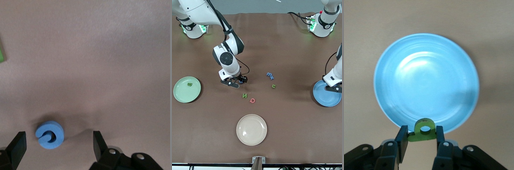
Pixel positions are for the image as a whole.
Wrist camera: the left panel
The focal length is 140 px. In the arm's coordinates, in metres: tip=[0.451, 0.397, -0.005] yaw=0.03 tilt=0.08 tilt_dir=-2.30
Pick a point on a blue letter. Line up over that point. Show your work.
Blue letter: pixel (49, 134)
Spot straight below the gripper: (59, 135)
Gap right in the image: about -0.010 m
Gap up in the image: about 0.007 m
Image right, in the arm's axes = (cos(yaw), sin(yaw)) = (cos(0.03), sin(0.03)) = (1.000, 0.030)
Image up, in the arm's axes = (-sin(yaw), cos(yaw)) = (-0.030, 1.000)
Move = gap right * image right + gap up * image up = -0.010 * (1.000, 0.030) + 0.007 * (-0.030, 1.000) = (-0.010, 0.007) m
Target = tip + move = (0.451, 0.397) + (-0.010, 0.007) = (0.441, 0.404) m
Distance to move = sqrt((-0.010)^2 + 0.007^2) = 0.012 m
Lined up before the move (within 0.02 m)? 0.012 < 0.02, so yes
